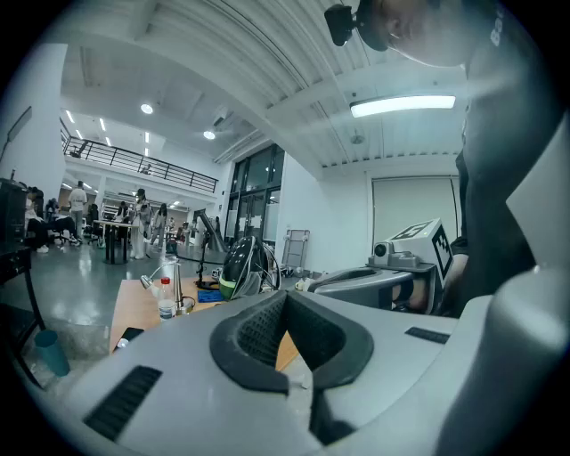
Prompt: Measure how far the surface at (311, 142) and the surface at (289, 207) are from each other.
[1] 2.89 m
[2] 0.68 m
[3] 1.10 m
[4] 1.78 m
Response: 4

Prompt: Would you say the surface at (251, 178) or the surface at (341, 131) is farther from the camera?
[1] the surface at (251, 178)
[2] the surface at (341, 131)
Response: 1

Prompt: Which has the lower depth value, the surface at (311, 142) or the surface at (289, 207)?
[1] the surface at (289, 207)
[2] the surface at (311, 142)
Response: 2

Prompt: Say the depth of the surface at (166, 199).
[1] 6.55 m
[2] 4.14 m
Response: 2

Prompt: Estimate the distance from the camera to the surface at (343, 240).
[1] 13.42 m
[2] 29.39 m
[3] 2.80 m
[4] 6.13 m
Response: 3

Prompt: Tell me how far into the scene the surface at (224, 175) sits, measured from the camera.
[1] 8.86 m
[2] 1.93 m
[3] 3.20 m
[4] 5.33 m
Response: 4

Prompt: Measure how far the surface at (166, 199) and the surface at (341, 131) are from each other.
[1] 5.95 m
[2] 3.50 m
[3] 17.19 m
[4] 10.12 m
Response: 1

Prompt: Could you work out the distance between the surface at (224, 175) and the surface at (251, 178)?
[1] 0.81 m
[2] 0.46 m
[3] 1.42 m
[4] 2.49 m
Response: 3

